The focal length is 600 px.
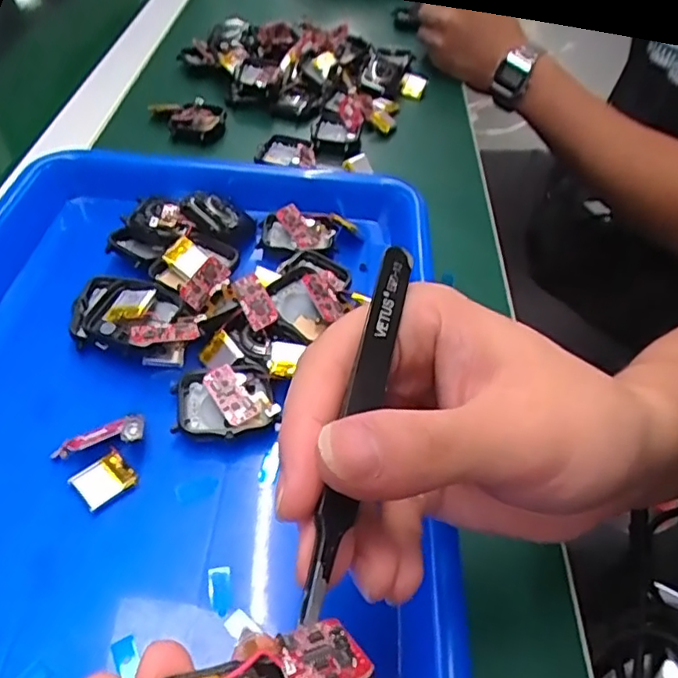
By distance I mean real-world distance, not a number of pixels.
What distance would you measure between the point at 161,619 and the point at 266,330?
0.139 meters

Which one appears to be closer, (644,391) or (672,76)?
(644,391)

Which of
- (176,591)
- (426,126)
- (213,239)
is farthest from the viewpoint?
(426,126)

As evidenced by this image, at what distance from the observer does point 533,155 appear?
880 millimetres

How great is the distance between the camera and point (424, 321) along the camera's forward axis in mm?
177

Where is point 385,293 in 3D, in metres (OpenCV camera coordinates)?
(0.014, -0.014, 0.177)

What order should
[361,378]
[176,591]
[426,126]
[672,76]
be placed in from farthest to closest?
[672,76], [426,126], [176,591], [361,378]

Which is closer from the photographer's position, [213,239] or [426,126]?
[213,239]

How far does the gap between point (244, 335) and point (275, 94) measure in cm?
29.3

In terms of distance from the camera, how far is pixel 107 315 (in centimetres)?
29.5

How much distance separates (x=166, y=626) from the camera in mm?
217

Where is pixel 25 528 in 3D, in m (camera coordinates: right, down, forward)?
(-0.125, 0.075, 0.237)

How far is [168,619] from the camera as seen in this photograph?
0.718 ft

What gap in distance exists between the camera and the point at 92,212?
38.8cm

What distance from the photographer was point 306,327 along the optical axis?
0.315 metres

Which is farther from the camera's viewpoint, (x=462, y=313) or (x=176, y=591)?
(x=176, y=591)

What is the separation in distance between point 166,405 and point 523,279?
49.5 centimetres

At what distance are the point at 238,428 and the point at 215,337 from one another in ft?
0.177

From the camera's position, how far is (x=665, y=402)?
0.201 m

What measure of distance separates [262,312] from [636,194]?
1.427ft

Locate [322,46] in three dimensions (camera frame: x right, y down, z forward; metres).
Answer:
(-0.015, -0.266, 0.543)

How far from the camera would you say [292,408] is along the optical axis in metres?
0.160

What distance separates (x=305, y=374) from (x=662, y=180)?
51.6cm
